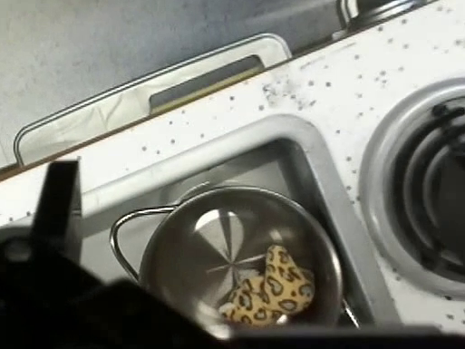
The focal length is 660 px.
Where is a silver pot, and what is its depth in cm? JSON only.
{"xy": [217, 230], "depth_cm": 42.4}
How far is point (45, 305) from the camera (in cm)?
10.6
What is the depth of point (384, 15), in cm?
42.3
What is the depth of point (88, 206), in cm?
13.9
